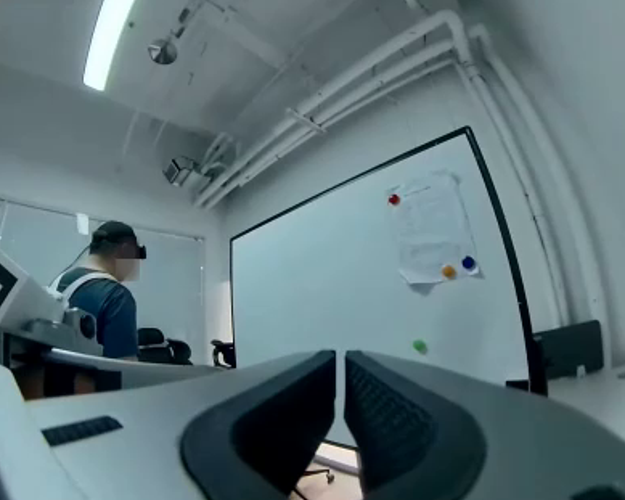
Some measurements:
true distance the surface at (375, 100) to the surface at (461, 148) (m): 1.7
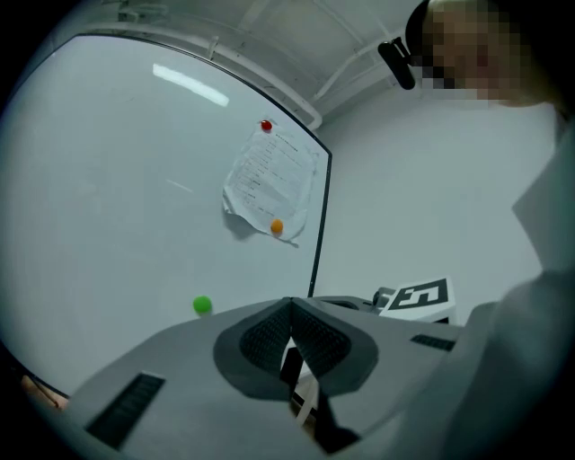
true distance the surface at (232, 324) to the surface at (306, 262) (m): 0.3
